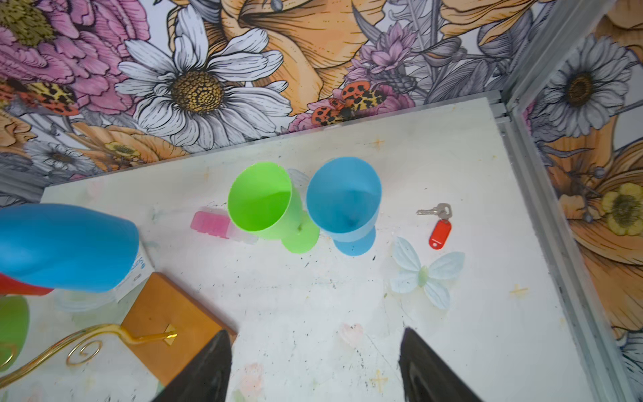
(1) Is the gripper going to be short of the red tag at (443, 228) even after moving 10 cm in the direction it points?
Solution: yep
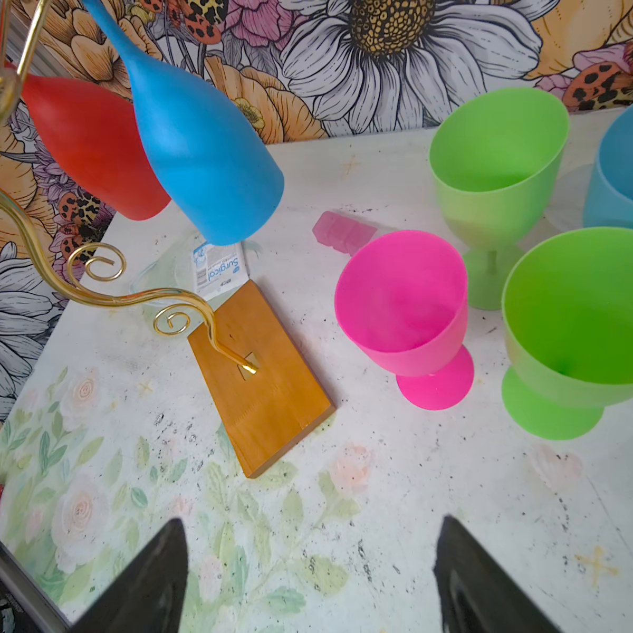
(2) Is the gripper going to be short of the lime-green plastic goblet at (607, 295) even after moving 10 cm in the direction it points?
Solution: yep
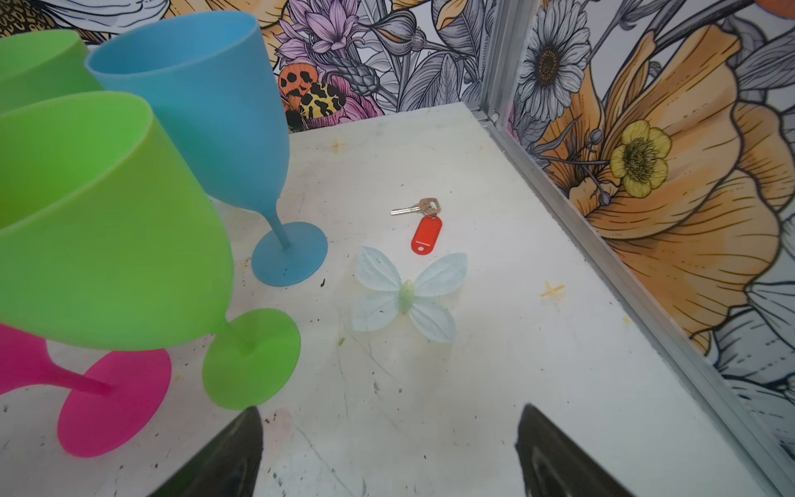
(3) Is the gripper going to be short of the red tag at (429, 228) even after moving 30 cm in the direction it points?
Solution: nope
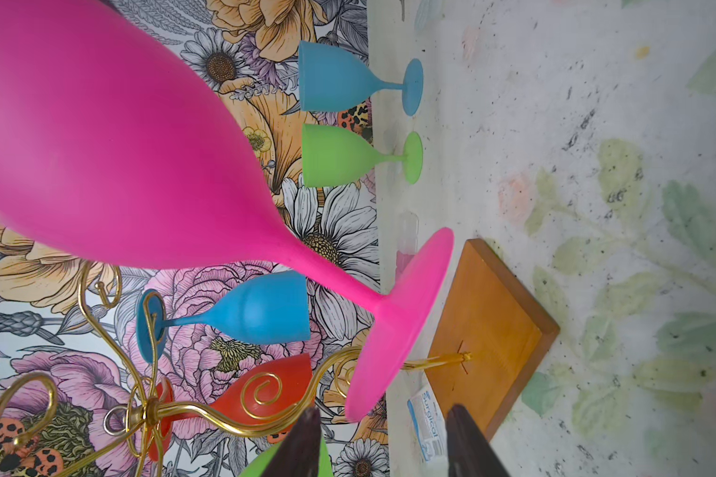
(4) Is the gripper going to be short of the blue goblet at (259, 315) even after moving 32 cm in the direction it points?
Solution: nope
